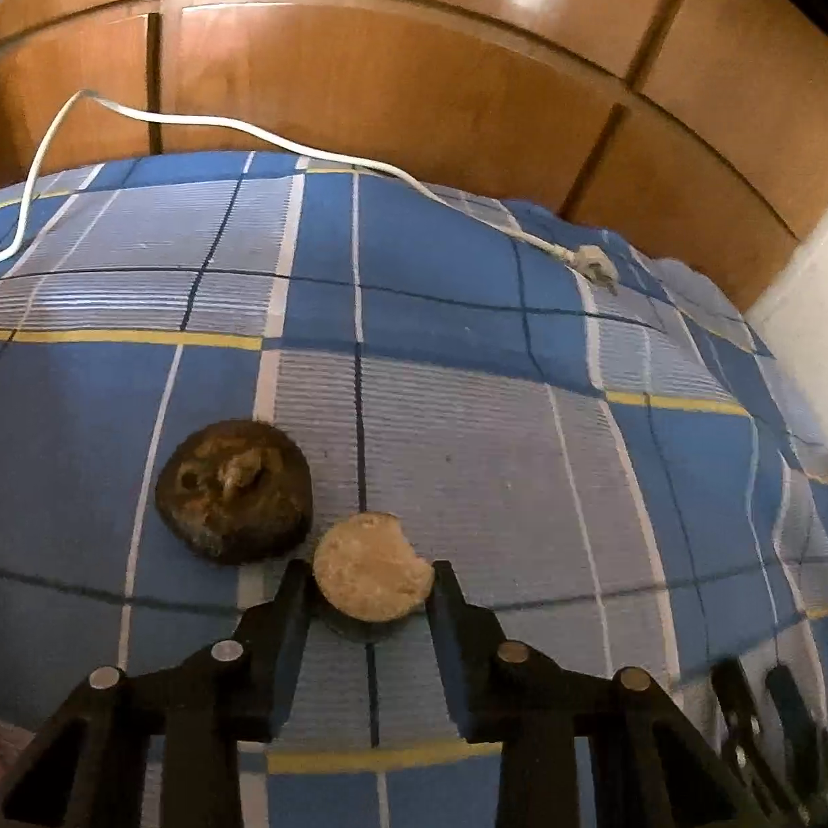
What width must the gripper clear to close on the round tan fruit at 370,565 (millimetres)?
26 millimetres
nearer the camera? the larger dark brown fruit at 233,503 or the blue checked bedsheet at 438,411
the larger dark brown fruit
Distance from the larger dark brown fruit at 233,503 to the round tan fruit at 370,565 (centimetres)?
4.0 centimetres
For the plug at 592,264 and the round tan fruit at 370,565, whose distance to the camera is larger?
the plug
